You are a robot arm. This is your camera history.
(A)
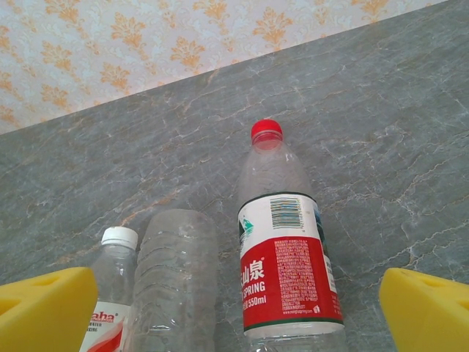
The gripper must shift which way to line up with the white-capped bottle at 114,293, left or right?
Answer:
left
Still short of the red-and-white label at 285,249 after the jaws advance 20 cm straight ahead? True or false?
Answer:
false
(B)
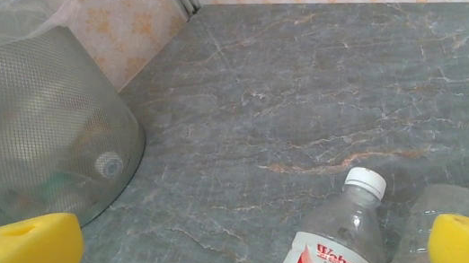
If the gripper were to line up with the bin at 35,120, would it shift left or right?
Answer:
left
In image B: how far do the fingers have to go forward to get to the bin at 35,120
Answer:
24.7 cm
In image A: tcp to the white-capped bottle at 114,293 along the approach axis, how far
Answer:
9.2 cm
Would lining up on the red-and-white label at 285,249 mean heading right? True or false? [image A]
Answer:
true
